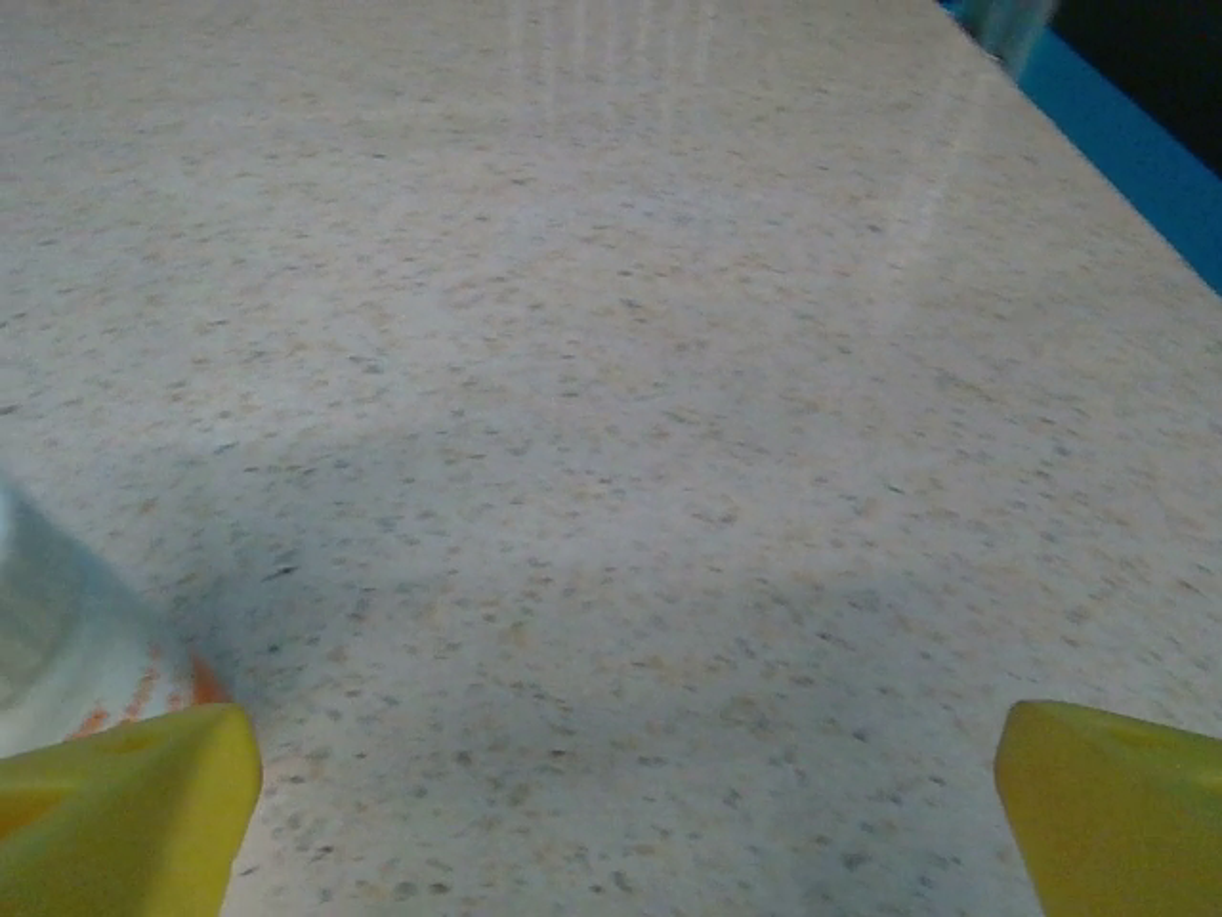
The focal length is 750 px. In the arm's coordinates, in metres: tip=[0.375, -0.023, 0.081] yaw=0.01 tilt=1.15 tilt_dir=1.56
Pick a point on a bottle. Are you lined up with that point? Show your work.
Bottle: at (90, 663)
Where the gripper would land if lowered vertically: (604, 865)
Gap right in the picture ~ -0.077 m
Gap up in the picture ~ 0.014 m
Picture right, in the arm's axes = (cos(yaw), sin(yaw)) = (cos(0.01), sin(0.01)) = (1.000, 0.010)
Picture up, in the arm's axes = (-sin(yaw), cos(yaw)) = (-0.010, 1.000)
Move = gap right * picture right + gap up * picture up = -0.077 * (1.000, 0.010) + 0.014 * (-0.010, 1.000) = (-0.077, 0.013) m
Target = tip + move = (0.375, -0.023) + (-0.077, 0.013) = (0.298, -0.010) m
Length of the move = sqrt((-0.077)**2 + 0.013**2) = 0.078 m
Lined up (within 0.02 m)? 0.078 >= 0.02, so no
